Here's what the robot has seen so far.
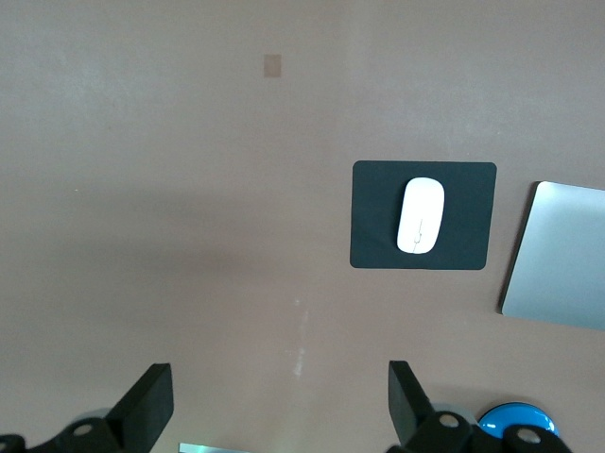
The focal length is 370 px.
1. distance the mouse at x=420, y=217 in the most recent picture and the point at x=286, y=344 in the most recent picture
30 cm.
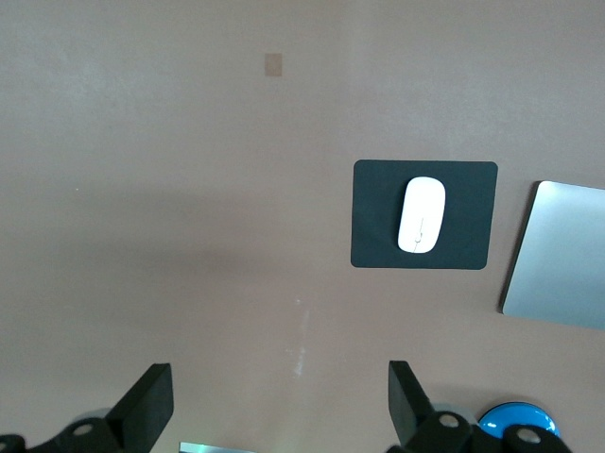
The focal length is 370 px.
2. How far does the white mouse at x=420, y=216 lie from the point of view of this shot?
54 cm.
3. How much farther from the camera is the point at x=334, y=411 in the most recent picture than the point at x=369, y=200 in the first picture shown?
8 cm.
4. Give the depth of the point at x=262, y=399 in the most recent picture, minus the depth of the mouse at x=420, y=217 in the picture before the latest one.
9 cm.
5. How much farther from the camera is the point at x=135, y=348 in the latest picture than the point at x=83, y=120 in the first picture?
8 cm.
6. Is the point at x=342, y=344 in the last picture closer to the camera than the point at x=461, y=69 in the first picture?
No.
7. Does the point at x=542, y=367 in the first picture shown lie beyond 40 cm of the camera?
Yes.
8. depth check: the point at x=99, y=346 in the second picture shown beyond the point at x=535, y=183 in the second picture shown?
Yes.
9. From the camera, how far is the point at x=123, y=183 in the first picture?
55 cm.
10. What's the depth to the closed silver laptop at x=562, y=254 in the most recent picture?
55 cm.
